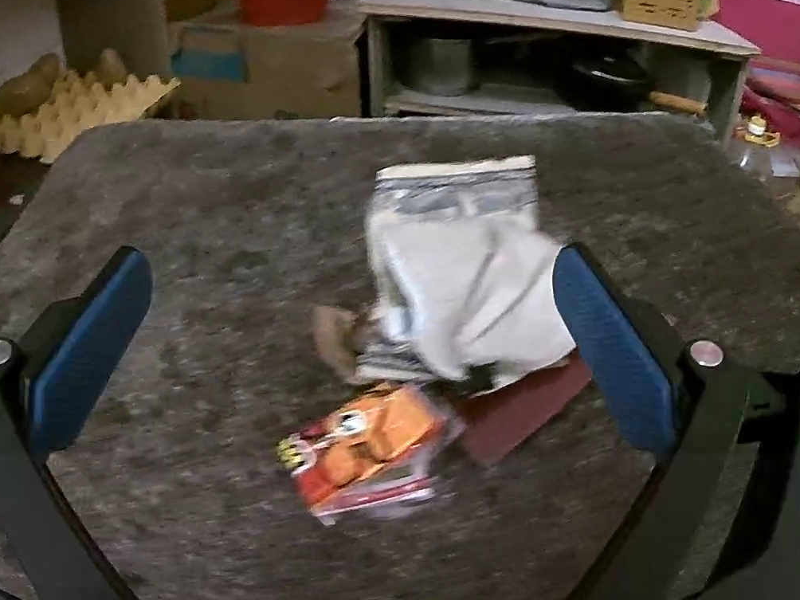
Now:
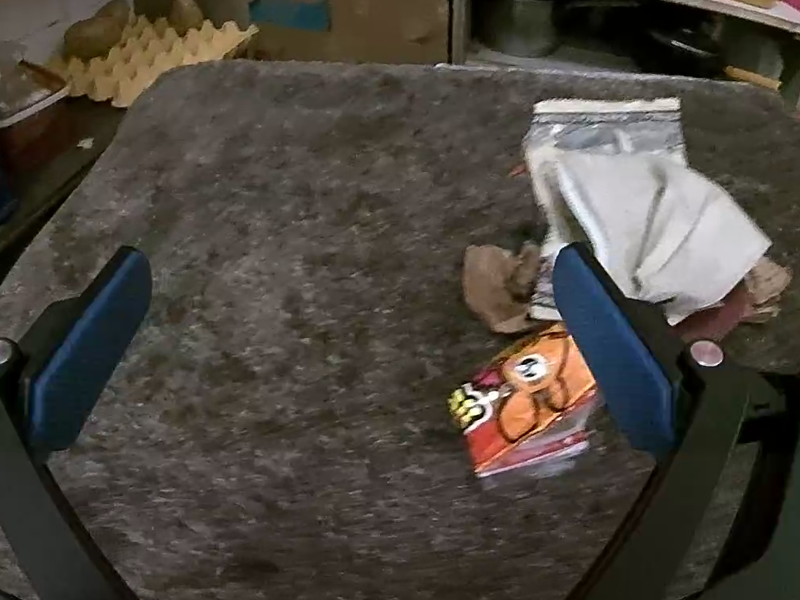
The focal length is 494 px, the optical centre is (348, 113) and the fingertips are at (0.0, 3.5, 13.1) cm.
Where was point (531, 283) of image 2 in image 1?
[365, 342]
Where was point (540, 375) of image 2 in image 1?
[359, 430]
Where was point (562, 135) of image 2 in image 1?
[405, 199]
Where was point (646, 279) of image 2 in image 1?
[463, 346]
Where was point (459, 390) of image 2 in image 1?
[285, 440]
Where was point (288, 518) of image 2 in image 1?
[156, 540]
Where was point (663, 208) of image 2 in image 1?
[490, 274]
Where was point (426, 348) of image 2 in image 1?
[284, 397]
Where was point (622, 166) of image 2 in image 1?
[454, 232]
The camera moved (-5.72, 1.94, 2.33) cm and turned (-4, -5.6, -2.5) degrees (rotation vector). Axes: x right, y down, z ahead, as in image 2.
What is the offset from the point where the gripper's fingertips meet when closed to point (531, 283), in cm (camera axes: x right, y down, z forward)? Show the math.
In image 1: (365, 342)
Lens distortion: too large to triangulate
Depth ≈ 20.3 cm
Right of the camera ≈ 8.3 cm
Down from the camera ≈ 7.7 cm
From the fingertips = (right, down, depth) − fingertips = (8.3, 7.7, 20.3) − (0.0, 3.5, 13.1) = (8.3, 4.2, 7.2) cm
Would closing now pinch that exact spot? no
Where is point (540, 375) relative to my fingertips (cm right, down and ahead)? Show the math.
In image 1: (359, 430)
Lens distortion: too large to triangulate
Depth ≈ 15.9 cm
Right of the camera ≈ 7.3 cm
Down from the camera ≈ 10.0 cm
From the fingertips = (right, down, depth) − fingertips = (7.3, 10.0, 15.9) − (0.0, 3.5, 13.1) = (7.3, 6.5, 2.8) cm
Would closing now pinch that exact spot? no
